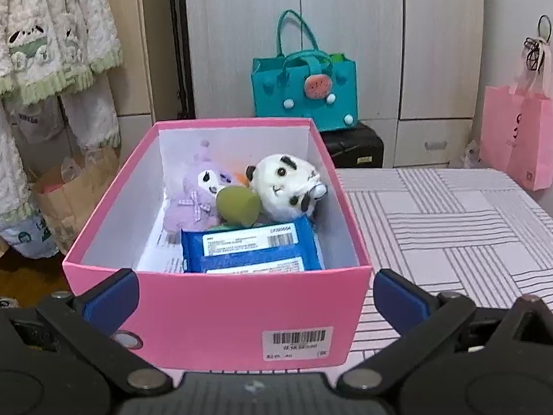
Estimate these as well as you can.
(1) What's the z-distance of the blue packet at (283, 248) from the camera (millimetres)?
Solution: Approx. 347 millimetres
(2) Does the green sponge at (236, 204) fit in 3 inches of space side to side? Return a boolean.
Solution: True
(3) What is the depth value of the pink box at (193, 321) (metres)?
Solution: Approx. 0.234 metres
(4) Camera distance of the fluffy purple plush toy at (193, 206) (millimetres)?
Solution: Approx. 391 millimetres
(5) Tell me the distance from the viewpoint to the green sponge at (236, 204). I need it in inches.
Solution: Approx. 14.4 inches
